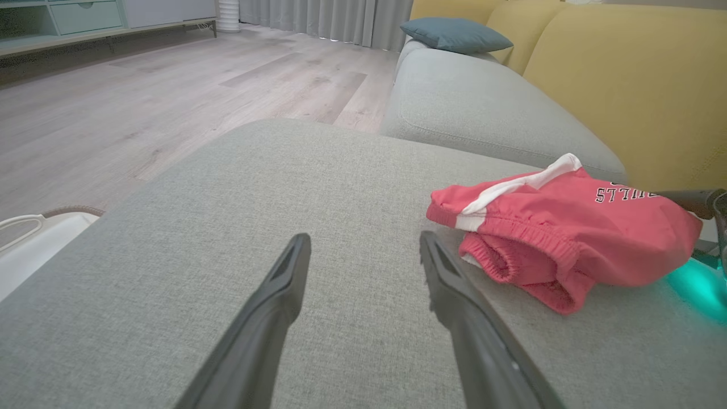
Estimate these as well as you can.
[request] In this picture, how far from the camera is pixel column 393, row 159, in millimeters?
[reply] 365 millimeters
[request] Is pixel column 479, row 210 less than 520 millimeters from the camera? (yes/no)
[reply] yes
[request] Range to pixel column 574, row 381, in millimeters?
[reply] 172 millimeters
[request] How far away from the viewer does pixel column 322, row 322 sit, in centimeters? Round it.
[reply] 18 centimeters
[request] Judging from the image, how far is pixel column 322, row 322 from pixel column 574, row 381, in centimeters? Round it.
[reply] 17 centimeters
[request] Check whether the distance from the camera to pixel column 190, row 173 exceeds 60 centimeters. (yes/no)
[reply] no
